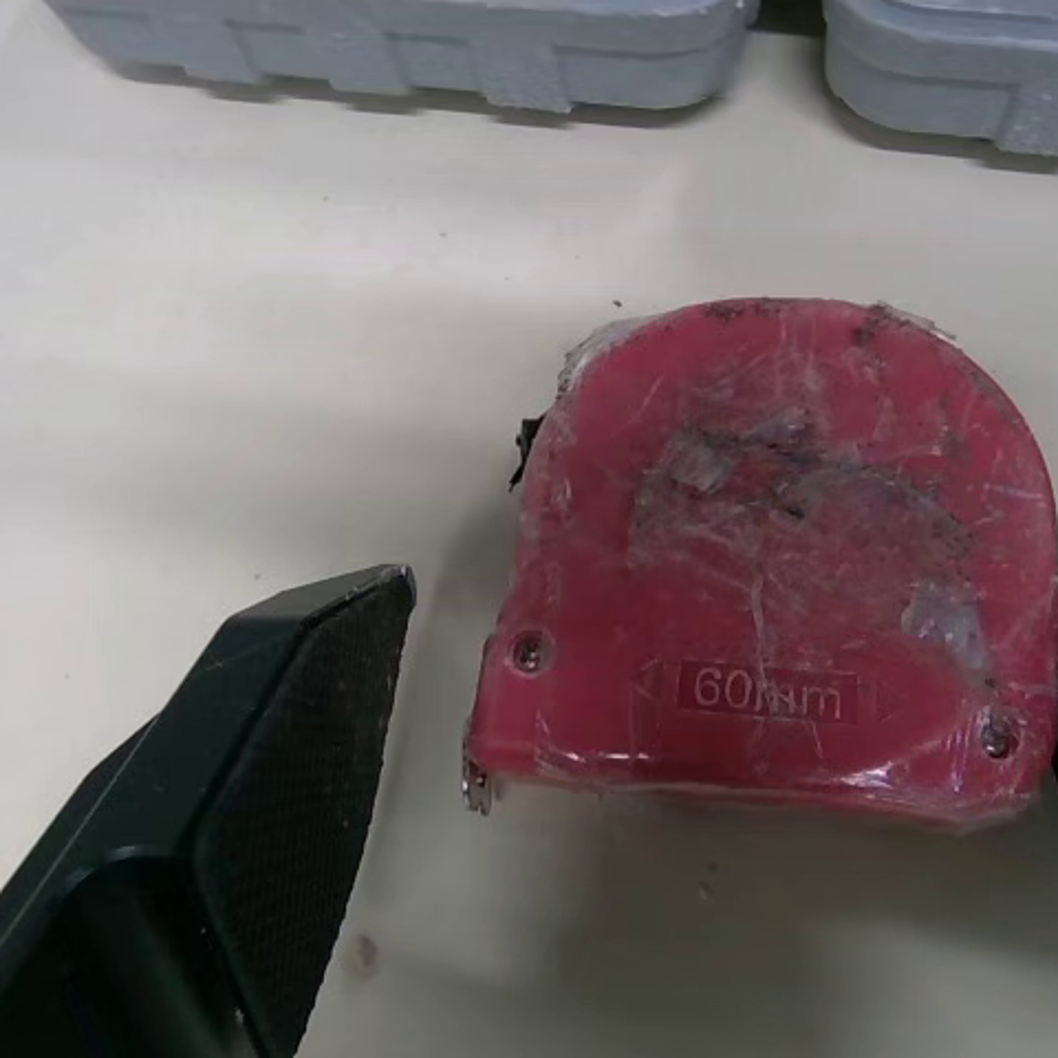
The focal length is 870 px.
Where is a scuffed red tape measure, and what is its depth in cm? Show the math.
Location: (787, 583)
Edge pixels: (520, 524), (1057, 579)
Size in pixels = √((1057 - 520)² + (579 - 524)²) = 540 px
True size ≈ 5.3 cm
Distance = focal length × true size / size in pixels = 870 × 5.3 / 540 = 8.5 cm
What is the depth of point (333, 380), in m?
0.117
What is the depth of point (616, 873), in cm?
9.0
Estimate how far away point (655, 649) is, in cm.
8.1
